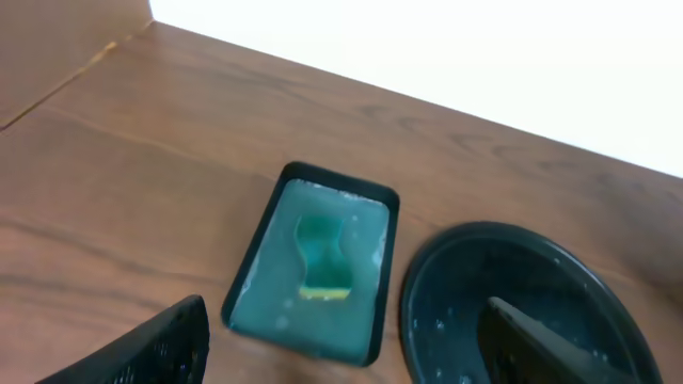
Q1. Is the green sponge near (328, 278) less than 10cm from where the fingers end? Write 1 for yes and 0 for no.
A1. 0

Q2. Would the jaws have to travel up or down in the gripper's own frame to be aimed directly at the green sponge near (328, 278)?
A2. down

